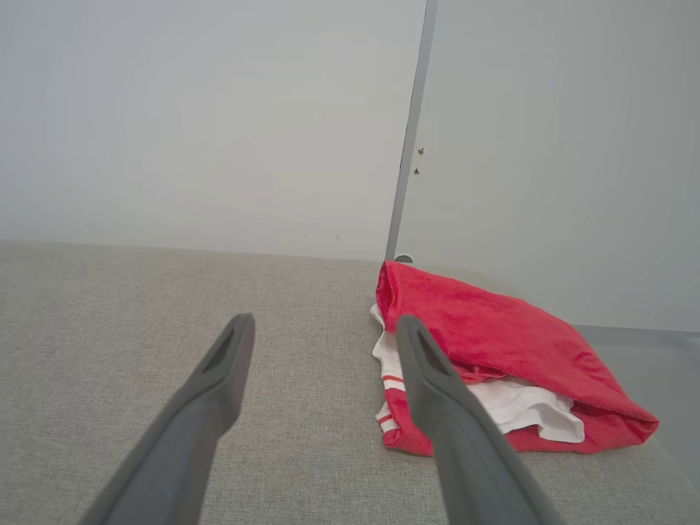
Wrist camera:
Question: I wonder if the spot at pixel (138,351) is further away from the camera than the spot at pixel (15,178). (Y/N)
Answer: N.

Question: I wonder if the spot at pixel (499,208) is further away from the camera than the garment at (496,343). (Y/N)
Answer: Y.

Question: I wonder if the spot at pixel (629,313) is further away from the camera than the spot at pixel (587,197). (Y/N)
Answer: Y.

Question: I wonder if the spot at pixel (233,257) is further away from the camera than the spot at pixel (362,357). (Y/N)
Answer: Y.

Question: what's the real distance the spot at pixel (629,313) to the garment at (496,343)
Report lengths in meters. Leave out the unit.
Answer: 0.928

